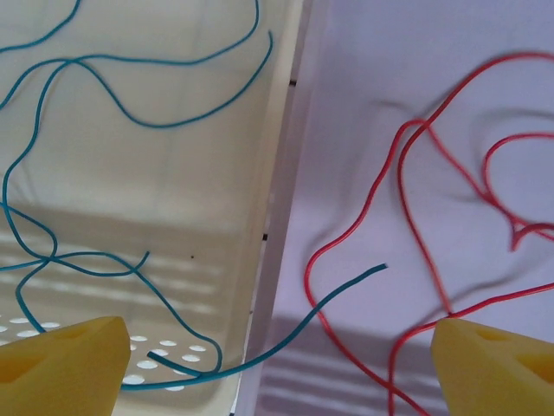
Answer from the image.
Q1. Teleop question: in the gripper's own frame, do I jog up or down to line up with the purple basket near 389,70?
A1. up

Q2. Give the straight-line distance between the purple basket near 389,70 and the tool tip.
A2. approximately 18.7 centimeters

